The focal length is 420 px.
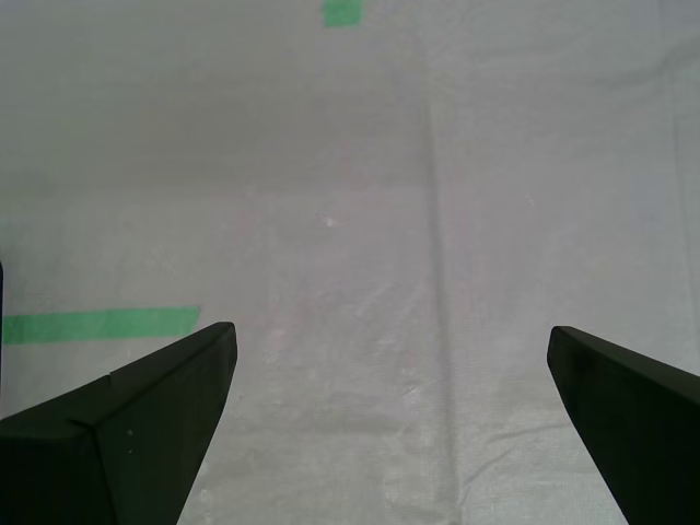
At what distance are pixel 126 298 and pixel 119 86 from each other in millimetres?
148

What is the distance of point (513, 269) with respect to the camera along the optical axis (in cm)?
28.4

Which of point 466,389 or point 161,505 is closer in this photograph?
point 161,505

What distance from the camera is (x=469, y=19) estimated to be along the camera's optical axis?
29.8cm

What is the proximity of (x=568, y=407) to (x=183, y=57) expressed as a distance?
1.041 ft

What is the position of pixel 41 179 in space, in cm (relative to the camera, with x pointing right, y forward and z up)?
(-21.7, 28.6, 5.8)

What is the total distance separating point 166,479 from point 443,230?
0.237 m

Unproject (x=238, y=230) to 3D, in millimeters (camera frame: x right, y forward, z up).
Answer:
(-80, 284, 23)

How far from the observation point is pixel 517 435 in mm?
276

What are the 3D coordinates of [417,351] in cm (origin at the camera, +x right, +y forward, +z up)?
(4.0, 28.1, -5.8)

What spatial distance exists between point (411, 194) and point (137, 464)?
0.245 meters

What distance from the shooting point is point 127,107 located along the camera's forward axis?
0.291 meters

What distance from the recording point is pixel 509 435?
0.275m

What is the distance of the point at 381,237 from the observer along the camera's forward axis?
28.4 centimetres

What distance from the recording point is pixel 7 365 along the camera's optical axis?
0.275m

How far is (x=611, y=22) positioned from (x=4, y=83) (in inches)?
16.95

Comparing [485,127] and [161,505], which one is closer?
[161,505]

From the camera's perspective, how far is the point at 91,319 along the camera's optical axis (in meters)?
0.278

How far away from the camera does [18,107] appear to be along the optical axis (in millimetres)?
291

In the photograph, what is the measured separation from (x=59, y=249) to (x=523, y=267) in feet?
1.027

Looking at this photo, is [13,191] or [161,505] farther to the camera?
[13,191]
